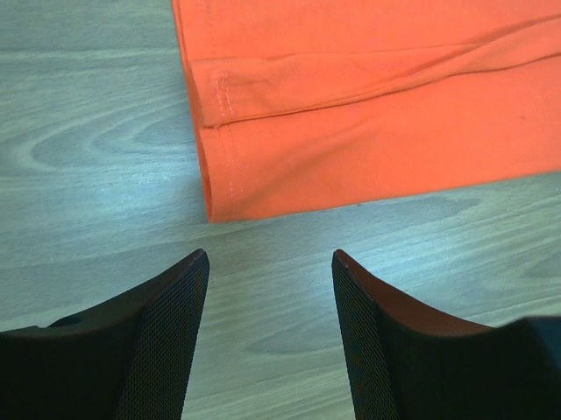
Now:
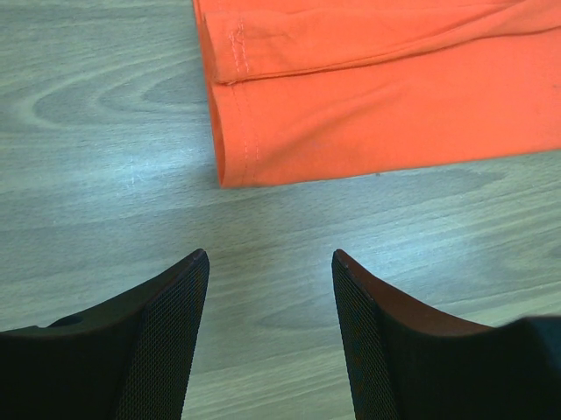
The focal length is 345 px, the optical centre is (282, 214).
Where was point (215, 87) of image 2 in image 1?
[202, 131]
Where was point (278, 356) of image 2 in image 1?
[268, 380]
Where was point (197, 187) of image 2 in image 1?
[187, 222]
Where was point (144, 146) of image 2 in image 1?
[136, 185]
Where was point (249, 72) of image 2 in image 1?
[233, 115]
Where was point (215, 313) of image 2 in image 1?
[206, 341]
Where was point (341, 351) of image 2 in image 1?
[329, 373]
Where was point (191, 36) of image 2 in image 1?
[179, 81]
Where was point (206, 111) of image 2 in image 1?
[194, 151]
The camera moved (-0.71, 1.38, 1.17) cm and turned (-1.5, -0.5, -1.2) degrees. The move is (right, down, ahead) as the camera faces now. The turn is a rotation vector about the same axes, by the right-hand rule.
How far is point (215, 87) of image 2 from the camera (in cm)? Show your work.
In image 1: (202, 131)
Lens distortion: small
Corrected for the turn = (202, 131) rotated by (1.5, 0.5, 1.2) degrees = (206, 120)
Disparity in y = 120 − 87 = 33 px
Pixels from centre = 120 − 214 = -94 px
Depth = (focal length × move down − pixels from centre × move ahead) / disparity = (345 × 1.38 − (-94) × 1.17) / 33 = (476.1 − (-109.98)) / 33 = 586.08 / 33 = 17.8 cm
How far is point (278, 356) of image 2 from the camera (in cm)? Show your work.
In image 1: (268, 380)
Lens distortion: small
Corrected for the turn = (268, 380) rotated by (1.5, 0.5, 1.2) degrees = (268, 369)
Disparity in y = 369 − 356 = 13 px
Pixels from centre = 369 − 214 = 155 px
Depth = (focal length × move down − pixels from centre × move ahead) / disparity = (345 × 1.38 − 155 × 1.17) / 13 = (476.1 − 181.35) / 13 = 294.75 / 13 = 22.7 cm
